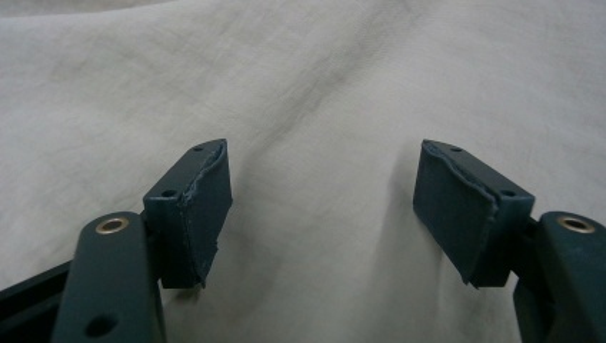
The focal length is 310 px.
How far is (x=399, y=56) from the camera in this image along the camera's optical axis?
15.5 cm

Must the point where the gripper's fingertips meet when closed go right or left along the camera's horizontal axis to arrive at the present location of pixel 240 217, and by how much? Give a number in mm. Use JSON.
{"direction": "left", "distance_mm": 33}

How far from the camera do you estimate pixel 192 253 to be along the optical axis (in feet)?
0.25

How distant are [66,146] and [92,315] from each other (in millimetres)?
116

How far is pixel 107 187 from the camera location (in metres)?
0.13

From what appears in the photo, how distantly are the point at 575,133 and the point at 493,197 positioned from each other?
0.328 ft

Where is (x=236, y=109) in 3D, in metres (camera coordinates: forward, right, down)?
(0.143, -0.031, -0.029)

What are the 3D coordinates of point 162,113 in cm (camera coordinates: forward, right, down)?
(14.6, -6.6, -2.7)

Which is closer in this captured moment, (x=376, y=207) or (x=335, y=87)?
(x=376, y=207)

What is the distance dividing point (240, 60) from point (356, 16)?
0.06m

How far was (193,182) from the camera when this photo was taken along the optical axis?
78 millimetres

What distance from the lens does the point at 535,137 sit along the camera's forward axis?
13.6cm

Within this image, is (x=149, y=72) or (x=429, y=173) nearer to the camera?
(x=429, y=173)

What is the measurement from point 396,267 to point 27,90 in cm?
18.1

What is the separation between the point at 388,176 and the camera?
0.12 metres

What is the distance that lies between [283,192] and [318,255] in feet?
0.11

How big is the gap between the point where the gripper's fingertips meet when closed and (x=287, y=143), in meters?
0.03

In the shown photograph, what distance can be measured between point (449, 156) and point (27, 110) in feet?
0.59

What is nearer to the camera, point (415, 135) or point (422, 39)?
point (415, 135)

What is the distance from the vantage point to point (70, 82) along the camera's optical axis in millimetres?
148

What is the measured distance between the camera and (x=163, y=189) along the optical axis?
2.90 inches

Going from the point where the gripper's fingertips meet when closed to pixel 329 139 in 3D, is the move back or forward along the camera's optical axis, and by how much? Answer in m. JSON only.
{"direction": "forward", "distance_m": 0.026}

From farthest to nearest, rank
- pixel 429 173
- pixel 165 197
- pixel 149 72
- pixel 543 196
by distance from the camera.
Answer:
1. pixel 149 72
2. pixel 543 196
3. pixel 429 173
4. pixel 165 197

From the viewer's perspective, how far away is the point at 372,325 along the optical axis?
10.7 cm

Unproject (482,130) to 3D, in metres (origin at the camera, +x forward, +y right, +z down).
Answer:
(0.140, 0.081, -0.019)

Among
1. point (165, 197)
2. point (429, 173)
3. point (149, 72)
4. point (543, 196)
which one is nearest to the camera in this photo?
point (165, 197)

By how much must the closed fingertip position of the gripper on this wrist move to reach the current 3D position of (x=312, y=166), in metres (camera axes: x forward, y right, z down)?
(0.021, -0.006, -0.004)
